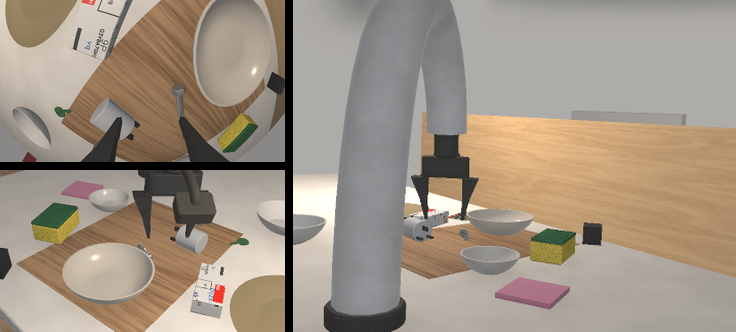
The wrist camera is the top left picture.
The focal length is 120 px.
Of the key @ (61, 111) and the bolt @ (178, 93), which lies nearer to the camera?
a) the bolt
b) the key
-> a)
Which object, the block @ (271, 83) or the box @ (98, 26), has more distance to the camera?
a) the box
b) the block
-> b)
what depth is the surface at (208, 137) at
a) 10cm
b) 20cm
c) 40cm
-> b)
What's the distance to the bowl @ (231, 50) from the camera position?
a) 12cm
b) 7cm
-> a)
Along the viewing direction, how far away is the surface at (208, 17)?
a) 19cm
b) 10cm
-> b)
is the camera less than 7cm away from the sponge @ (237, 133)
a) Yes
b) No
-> b)
